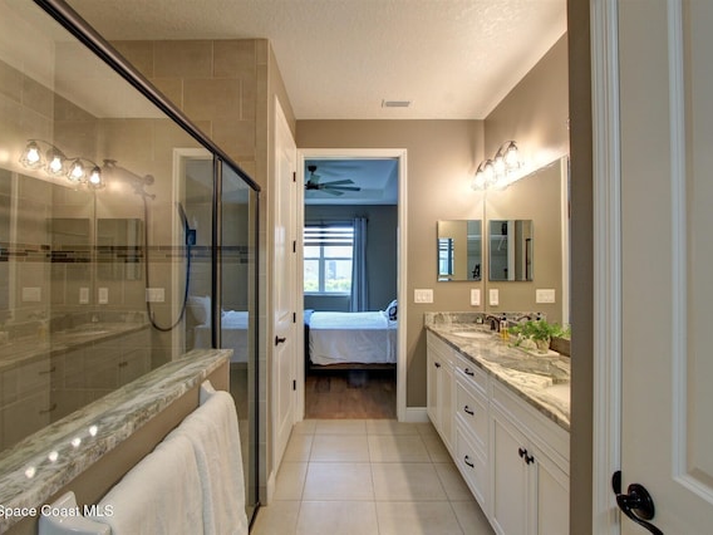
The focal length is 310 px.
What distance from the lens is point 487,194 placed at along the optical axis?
2.86 metres

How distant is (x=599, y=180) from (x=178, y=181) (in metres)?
2.00

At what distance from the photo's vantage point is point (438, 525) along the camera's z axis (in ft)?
5.59

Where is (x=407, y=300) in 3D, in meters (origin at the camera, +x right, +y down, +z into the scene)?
(0.46, 0.30, 2.85)

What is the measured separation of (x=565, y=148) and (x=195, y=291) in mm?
2331

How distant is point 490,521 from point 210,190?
2.21 m

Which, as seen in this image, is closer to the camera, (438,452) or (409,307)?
(438,452)

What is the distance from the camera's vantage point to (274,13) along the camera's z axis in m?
1.67

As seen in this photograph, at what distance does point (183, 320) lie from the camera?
1.69 meters

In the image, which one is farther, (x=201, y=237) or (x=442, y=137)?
(x=442, y=137)

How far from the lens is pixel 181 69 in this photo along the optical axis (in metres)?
1.89

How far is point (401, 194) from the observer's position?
9.36 feet

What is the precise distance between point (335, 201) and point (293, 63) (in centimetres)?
449

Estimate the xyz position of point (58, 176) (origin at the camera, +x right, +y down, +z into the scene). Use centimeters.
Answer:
(-166, -51, 167)

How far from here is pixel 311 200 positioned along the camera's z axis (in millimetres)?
6288

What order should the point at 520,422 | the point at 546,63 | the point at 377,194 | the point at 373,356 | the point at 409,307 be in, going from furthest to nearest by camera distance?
1. the point at 377,194
2. the point at 373,356
3. the point at 409,307
4. the point at 546,63
5. the point at 520,422

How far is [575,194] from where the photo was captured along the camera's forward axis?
93cm

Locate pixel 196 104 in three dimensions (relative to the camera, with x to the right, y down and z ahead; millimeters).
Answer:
(-991, -1003, 1882)

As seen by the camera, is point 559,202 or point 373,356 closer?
point 559,202

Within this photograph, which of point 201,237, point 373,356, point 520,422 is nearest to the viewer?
point 520,422

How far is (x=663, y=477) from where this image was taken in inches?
25.7

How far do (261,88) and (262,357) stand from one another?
5.37ft

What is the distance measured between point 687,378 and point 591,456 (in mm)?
381
